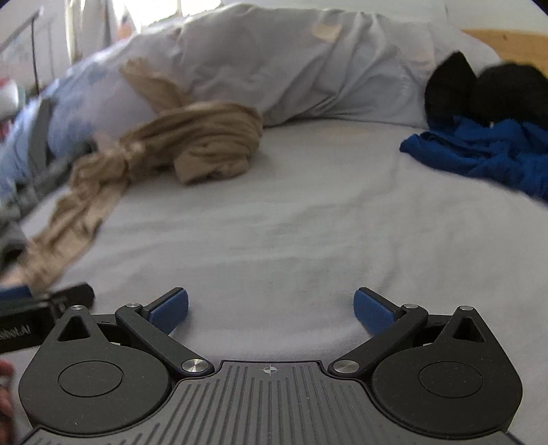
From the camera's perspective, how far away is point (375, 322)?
0.10m

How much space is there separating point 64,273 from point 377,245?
10.06 inches

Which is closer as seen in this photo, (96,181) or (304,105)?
(96,181)

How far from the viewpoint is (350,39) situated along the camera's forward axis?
1.468ft

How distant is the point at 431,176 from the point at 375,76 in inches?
13.14

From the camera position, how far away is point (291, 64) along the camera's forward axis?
452 mm

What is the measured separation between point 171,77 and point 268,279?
0.47 meters

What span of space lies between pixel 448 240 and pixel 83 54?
1.46 metres

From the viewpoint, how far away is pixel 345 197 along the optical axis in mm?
228

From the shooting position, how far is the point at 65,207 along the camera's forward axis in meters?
0.24

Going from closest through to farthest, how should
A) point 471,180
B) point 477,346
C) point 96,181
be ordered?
point 477,346 → point 471,180 → point 96,181

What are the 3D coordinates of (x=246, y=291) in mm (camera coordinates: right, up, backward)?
(-14, -36, -148)

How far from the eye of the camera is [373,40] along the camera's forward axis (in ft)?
1.44

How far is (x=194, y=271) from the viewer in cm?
16.6

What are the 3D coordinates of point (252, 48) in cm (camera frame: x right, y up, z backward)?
(-3.6, 37.7, -44.1)

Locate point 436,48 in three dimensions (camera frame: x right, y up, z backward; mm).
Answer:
(409, 445, -413)

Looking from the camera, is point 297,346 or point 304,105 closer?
point 297,346

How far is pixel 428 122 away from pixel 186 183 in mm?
503

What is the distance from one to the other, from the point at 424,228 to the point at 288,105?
0.40 metres

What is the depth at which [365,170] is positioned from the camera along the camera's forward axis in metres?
0.28

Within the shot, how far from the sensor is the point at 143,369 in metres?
0.05

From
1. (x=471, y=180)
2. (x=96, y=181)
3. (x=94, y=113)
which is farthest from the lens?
(x=94, y=113)

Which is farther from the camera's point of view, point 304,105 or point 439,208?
point 304,105
